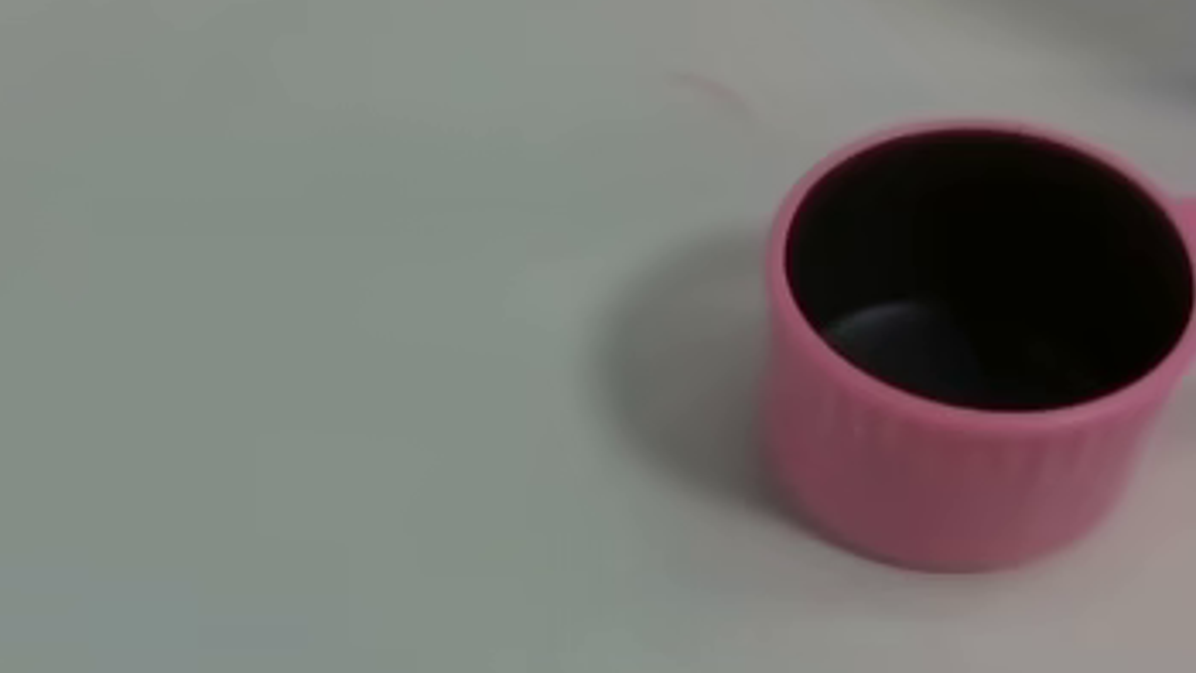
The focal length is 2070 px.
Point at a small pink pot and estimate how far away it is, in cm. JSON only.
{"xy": [996, 298], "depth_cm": 47.6}
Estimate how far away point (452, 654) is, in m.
0.451
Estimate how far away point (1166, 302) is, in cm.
43.0
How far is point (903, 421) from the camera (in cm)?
42.3
